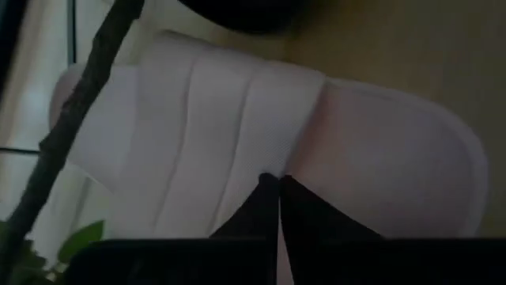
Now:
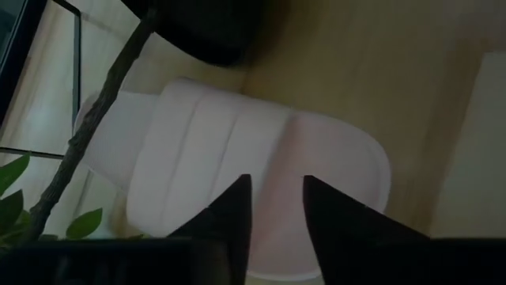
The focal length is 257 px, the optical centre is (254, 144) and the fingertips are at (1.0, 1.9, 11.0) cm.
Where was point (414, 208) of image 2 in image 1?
out of view
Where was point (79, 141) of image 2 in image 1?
[54, 144]
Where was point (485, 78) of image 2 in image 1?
out of view
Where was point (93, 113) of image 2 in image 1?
[75, 101]
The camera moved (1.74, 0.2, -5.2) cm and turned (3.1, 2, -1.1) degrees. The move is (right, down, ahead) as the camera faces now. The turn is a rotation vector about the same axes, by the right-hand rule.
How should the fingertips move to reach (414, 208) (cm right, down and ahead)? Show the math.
Same point in image 1: out of view, so can't triangulate
Estimated depth ≈ 13.6 cm
Right of the camera = (x - centre x) · depth / focal length = (414 - 254) · 13.6 / 257 = 8.5 cm
Down from the camera = (y - centre y) · depth / focal length = (208 - 144) · 13.6 / 257 = 3.4 cm
Offset = (right, down, depth) - fingertips = (8.5, 3.4, 13.6) - (1.0, 1.9, 11.0) = (7.5, 1.5, 2.6) cm
Between the fingers? no
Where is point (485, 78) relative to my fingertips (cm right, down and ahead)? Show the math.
Same point in image 1: out of view, so can't triangulate
Estimated depth ≈ 13.3 cm
Right of the camera ≈ 12.1 cm
Down from the camera ≈ -3.5 cm
Offset = (right, down, depth) - fingertips = (12.1, -3.5, 13.3) - (1.0, 1.9, 11.0) = (11.1, -5.4, 2.3) cm
Between the fingers? no
